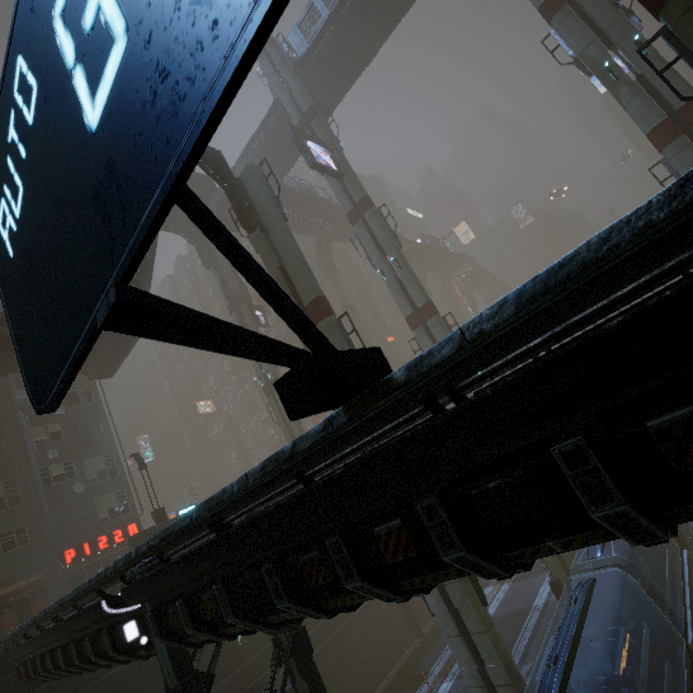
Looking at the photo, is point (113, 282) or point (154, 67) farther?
point (113, 282)

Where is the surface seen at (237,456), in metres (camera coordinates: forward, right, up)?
(70.96, -18.86, -19.28)

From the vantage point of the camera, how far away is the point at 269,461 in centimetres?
356

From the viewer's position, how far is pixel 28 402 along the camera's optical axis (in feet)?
95.6

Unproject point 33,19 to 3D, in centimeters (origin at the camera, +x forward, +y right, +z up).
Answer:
(235, -174, 182)

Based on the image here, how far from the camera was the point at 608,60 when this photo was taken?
19475 millimetres

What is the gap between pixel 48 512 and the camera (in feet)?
86.8

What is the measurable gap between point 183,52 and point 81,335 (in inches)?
60.5

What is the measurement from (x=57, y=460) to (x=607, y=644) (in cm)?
3223

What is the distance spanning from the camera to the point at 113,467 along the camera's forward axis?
31.8 m

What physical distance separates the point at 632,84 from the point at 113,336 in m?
30.9

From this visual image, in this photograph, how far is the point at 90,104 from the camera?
198 centimetres

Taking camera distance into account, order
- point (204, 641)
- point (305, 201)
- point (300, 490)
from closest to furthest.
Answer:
point (300, 490)
point (204, 641)
point (305, 201)

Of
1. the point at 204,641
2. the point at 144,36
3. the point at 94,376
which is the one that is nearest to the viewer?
the point at 144,36

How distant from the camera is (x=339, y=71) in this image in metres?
34.6

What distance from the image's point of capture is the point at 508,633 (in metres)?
22.5

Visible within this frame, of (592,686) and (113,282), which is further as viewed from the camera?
(592,686)

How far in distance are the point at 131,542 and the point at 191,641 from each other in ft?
56.5

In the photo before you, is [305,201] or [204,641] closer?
[204,641]

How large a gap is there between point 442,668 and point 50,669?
19496mm

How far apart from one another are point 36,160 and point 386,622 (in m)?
31.8

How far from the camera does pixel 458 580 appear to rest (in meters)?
14.6

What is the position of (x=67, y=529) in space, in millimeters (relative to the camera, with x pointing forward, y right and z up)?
(26577, -18087, -11970)
